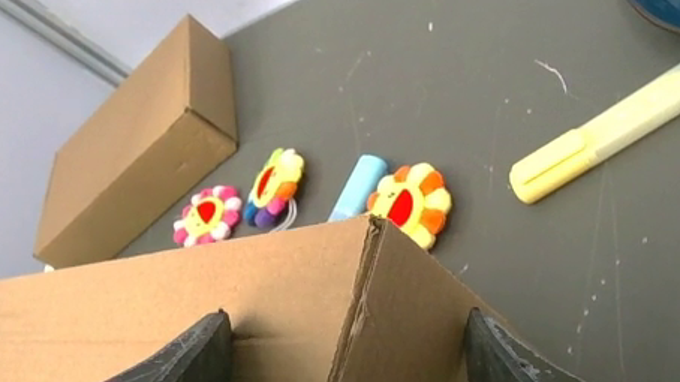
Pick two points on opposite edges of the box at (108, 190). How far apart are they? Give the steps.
Real size ≈ 29.4 cm
Edges: (42, 260), (230, 62)
Apparent size = √((230 - 42)² + (260 - 62)²) = 273 px
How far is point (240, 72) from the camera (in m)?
0.65
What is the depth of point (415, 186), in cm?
36.3
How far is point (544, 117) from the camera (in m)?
0.35
